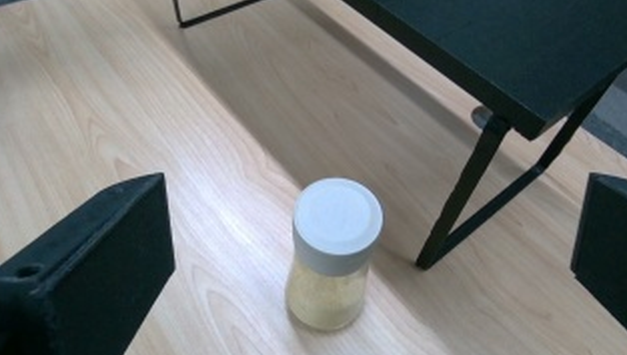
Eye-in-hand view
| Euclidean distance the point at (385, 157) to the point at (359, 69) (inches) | 6.5 |
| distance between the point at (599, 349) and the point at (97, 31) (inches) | 29.4 |
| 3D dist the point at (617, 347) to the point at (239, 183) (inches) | 16.8 |
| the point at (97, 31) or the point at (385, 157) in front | point at (385, 157) |
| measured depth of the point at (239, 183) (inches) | 19.9 |
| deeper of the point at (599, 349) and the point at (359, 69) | point at (359, 69) |
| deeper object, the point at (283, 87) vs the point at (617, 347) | point at (283, 87) |
